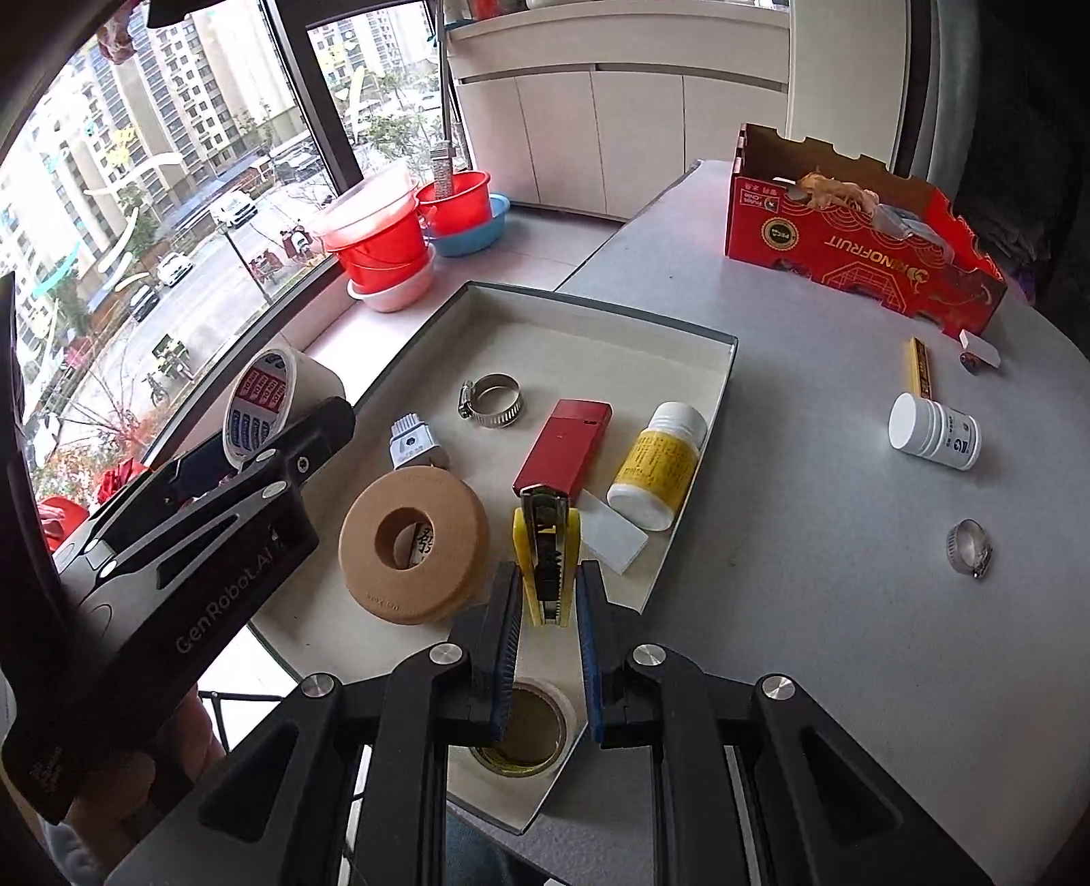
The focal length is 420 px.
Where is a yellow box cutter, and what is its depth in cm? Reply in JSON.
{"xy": [546, 521], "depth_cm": 11.4}
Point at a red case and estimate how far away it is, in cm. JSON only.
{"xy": [569, 441], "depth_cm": 22.5}
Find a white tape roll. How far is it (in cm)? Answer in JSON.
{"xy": [274, 379], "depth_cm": 14.5}
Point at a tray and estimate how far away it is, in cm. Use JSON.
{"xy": [565, 345], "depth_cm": 29.0}
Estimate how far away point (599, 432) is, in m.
0.228
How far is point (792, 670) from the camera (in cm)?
16.6
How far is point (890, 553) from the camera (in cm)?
18.2
